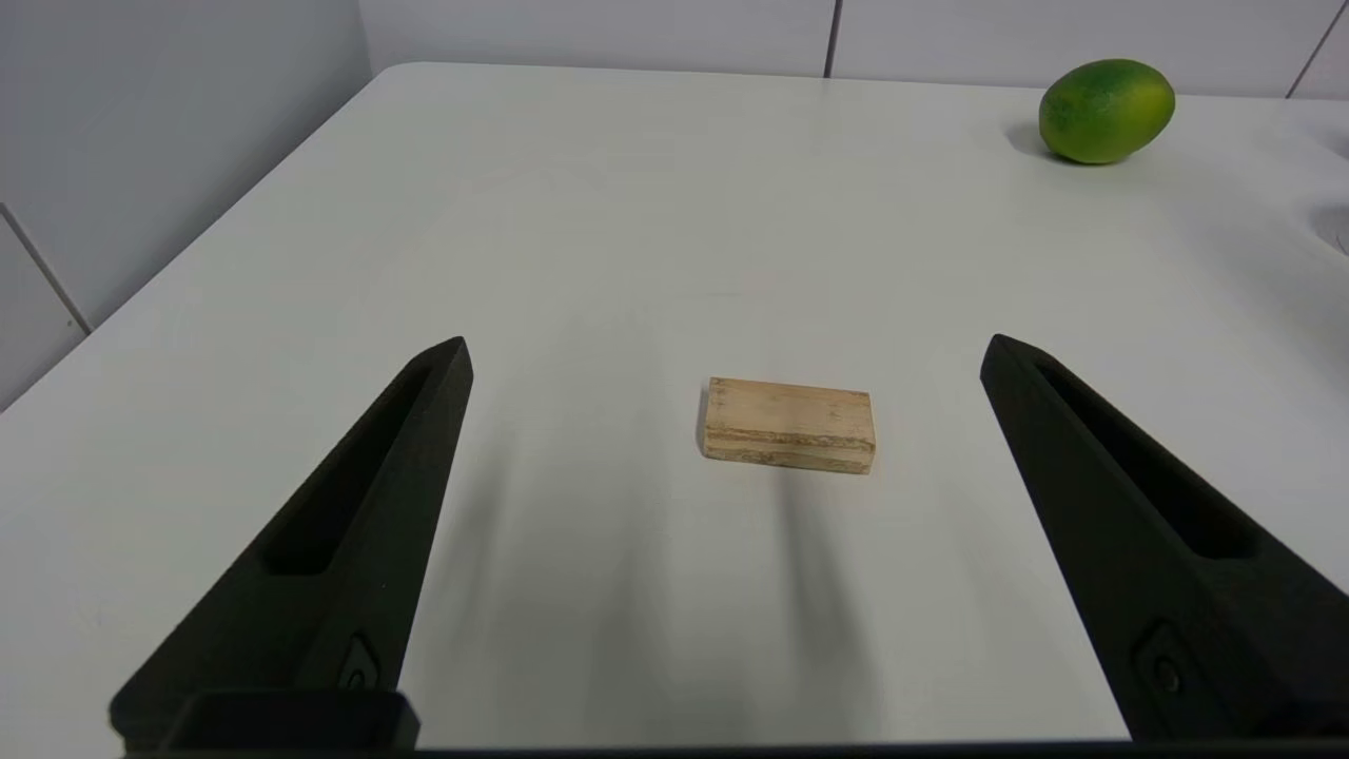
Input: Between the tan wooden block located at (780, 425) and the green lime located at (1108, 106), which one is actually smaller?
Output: The tan wooden block
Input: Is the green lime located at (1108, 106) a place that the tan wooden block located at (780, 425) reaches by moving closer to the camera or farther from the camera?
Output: Farther
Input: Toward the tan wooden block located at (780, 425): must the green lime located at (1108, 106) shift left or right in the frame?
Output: Left
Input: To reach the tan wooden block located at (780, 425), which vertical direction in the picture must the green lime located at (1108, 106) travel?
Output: Down
